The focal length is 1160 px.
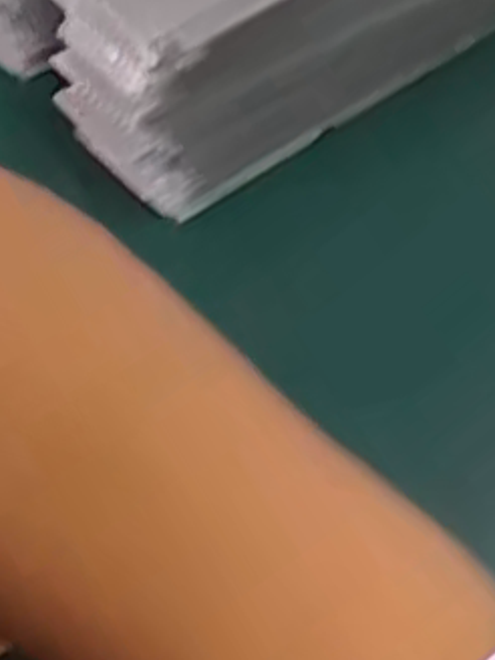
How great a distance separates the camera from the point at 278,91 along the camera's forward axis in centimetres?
58.5

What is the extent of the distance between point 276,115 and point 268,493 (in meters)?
0.34

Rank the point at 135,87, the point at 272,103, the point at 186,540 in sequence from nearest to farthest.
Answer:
the point at 186,540 < the point at 135,87 < the point at 272,103

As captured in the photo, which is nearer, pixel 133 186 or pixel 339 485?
pixel 339 485

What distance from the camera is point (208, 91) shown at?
553mm

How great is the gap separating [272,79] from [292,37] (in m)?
0.03

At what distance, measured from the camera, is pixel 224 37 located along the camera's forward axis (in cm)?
53.3

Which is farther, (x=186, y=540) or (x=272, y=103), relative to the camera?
(x=272, y=103)

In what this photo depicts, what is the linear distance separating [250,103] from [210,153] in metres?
0.03

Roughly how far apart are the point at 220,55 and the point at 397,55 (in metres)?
0.13

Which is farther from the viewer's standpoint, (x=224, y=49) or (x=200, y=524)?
(x=224, y=49)

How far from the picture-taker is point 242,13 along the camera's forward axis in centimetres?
53.4

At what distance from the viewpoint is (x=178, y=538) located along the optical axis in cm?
29.0

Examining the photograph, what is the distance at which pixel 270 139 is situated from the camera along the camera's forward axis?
1.996 ft

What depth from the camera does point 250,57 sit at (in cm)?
55.4

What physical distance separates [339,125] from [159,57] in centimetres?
14.4

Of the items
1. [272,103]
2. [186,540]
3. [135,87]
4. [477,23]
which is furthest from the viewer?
[477,23]

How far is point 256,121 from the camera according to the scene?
591mm

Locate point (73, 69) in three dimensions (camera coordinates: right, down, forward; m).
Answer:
(-0.084, -0.127, 0.564)

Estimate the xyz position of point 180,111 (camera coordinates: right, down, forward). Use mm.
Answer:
(-32, -104, 551)

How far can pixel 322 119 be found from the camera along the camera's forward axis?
627 mm

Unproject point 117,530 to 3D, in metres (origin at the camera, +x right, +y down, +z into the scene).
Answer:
(-0.031, 0.048, 0.287)

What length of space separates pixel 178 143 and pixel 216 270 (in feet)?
0.21
